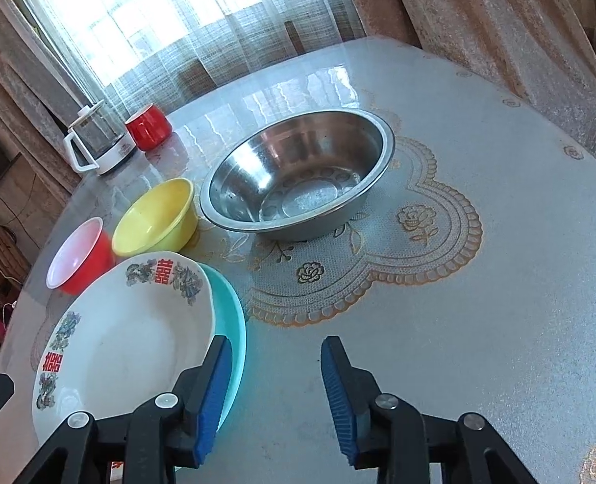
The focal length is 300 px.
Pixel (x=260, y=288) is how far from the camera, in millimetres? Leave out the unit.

236

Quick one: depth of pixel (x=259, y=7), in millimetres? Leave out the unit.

798

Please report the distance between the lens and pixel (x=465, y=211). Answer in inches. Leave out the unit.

8.6

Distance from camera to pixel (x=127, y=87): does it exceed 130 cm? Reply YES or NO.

NO.

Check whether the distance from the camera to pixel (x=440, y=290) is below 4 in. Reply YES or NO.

NO.

